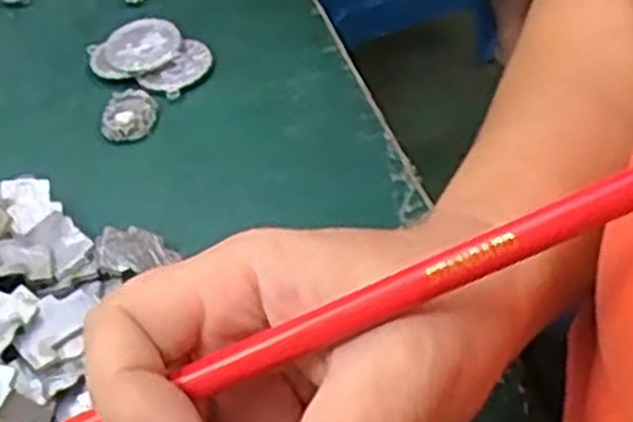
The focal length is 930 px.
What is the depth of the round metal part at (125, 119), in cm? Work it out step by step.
Edges: (101, 116), (158, 116)
Actual size ≈ 2.6 cm
Apparent size = 158 − 101 = 57 px
Depth = focal length × actual size / apparent size = 930 × 2.6 / 57 = 42.4 cm
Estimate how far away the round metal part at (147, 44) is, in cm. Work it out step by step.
Edges: (102, 43), (182, 43)
Actual size ≈ 3.8 cm
Apparent size = 182 − 102 = 80 px
Depth = focal length × actual size / apparent size = 930 × 3.8 / 80 = 44.2 cm
